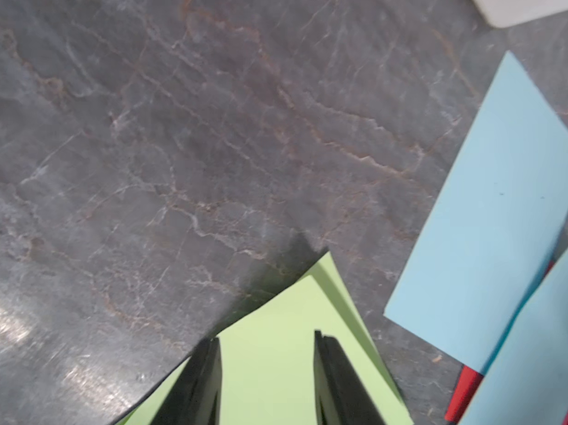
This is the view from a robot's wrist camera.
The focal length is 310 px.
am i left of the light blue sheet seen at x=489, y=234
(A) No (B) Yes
B
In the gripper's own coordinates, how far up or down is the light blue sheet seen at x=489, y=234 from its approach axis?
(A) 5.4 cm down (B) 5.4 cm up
A
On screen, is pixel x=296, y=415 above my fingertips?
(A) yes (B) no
B
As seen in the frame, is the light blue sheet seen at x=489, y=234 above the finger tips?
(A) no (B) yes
B
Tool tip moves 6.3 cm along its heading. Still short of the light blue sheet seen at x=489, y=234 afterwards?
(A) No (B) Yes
B
